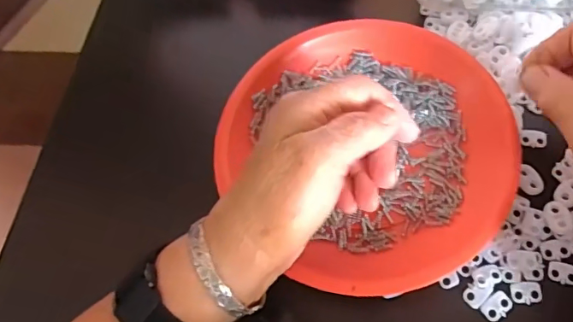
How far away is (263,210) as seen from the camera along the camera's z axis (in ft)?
0.734

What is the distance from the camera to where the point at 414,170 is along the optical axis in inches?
12.70

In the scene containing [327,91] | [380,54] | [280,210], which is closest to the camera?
[280,210]

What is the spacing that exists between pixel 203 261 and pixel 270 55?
6.83 inches

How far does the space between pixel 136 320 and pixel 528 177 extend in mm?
250

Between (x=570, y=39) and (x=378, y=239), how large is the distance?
0.164 m

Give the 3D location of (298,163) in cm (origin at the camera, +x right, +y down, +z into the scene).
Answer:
(0.6, 0.1, 21.9)

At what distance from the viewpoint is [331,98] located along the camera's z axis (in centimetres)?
24.6

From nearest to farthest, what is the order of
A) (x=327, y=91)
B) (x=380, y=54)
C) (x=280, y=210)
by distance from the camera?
(x=280, y=210) < (x=327, y=91) < (x=380, y=54)

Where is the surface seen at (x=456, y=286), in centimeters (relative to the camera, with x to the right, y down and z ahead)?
(10.7, 7.9, 29.2)

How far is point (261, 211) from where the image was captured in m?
0.224

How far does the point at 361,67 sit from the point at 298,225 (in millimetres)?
170

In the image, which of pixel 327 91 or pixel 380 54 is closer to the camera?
pixel 327 91

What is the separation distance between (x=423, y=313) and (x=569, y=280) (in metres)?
0.114

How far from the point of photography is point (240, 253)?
0.231 m

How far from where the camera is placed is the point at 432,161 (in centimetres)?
32.3

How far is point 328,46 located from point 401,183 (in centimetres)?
11.7

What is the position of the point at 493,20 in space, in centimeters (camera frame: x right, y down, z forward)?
(15.8, -10.7, 34.5)

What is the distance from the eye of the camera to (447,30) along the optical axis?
35.7cm

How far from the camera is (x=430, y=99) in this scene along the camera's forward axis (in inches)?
13.23

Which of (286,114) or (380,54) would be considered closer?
(286,114)

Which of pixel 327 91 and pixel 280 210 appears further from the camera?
pixel 327 91

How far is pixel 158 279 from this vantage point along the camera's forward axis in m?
0.241
